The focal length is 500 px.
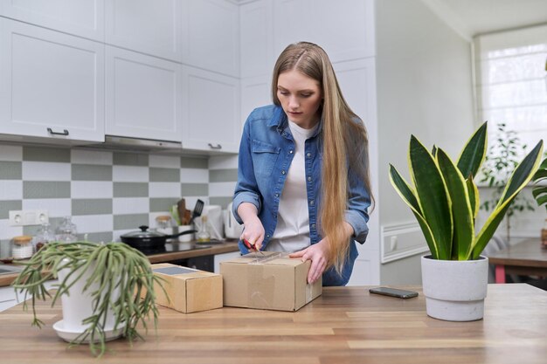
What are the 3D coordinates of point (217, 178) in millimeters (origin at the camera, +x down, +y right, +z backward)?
(-27, -431, -3814)

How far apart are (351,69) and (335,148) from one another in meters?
1.80

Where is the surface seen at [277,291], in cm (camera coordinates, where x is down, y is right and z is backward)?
(26, 1, -120)

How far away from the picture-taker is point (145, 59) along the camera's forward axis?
2.98 m

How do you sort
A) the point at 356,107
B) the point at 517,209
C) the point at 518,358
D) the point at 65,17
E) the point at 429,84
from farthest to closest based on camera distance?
the point at 517,209 > the point at 429,84 > the point at 356,107 > the point at 65,17 > the point at 518,358

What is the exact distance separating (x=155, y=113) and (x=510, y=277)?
108 inches

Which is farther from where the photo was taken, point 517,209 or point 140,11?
point 517,209

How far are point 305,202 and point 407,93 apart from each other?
6.91 ft

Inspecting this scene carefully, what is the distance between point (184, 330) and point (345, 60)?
2465 mm

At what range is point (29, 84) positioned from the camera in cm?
242

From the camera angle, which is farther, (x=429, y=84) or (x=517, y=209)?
(x=517, y=209)

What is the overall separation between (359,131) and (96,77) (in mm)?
1725

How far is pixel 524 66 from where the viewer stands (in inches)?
191

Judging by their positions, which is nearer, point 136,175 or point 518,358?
point 518,358

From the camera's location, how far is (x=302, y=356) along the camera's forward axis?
861 millimetres

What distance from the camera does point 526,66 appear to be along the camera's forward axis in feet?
15.9

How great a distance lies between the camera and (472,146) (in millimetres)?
1141

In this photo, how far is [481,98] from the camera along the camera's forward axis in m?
5.06

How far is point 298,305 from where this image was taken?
3.90ft

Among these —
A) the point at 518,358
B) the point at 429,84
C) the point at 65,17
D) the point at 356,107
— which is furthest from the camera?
the point at 429,84

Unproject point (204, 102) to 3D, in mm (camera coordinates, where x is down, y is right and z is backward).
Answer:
(-541, -467, -3396)

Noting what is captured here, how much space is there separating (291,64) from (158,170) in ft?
6.97

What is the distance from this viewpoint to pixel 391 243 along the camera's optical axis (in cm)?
316
